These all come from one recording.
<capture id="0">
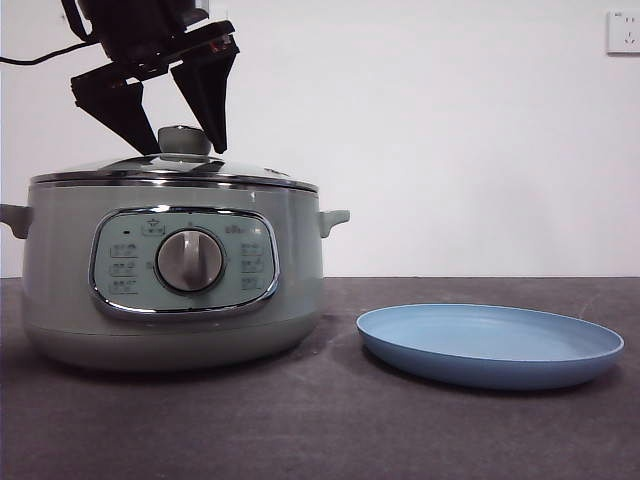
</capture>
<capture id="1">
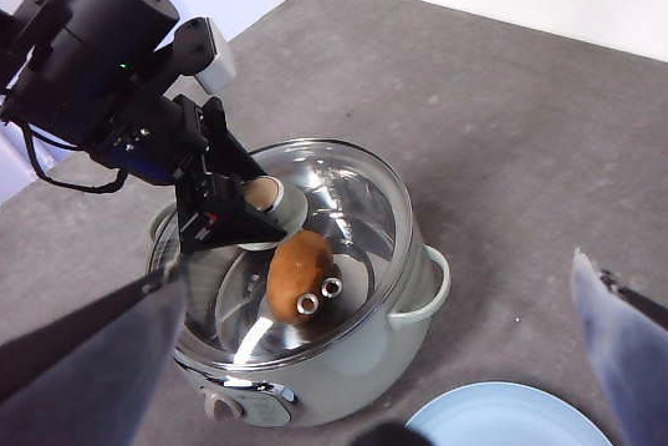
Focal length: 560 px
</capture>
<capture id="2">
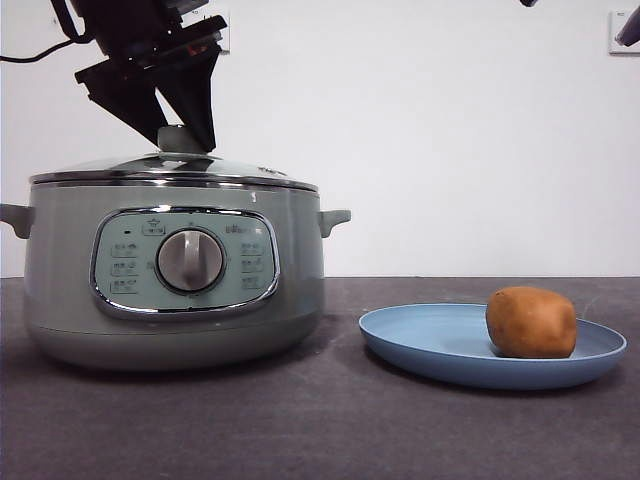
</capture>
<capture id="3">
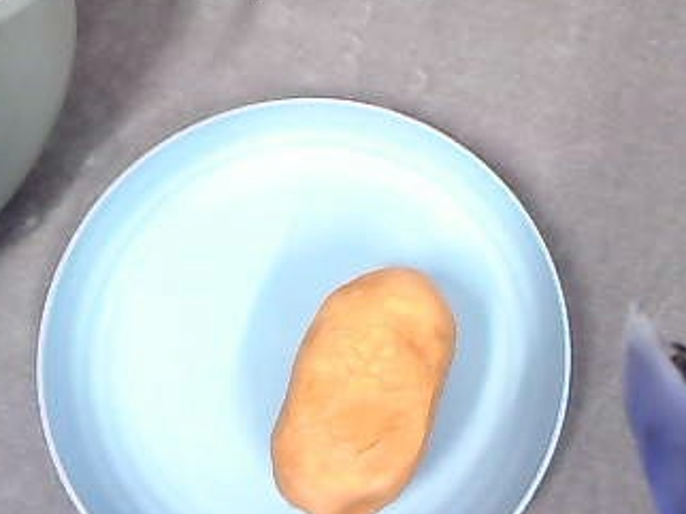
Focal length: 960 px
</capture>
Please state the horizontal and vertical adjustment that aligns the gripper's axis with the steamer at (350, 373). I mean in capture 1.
Pointing the fingers straight at the steamer at (350, 373) calls for a shift of 2.5 cm left and 24.0 cm down.
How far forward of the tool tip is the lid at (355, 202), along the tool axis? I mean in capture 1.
Along where the gripper points, the separation between its tips and the lid at (355, 202) is 40.3 cm.
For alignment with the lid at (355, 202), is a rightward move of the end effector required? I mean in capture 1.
no
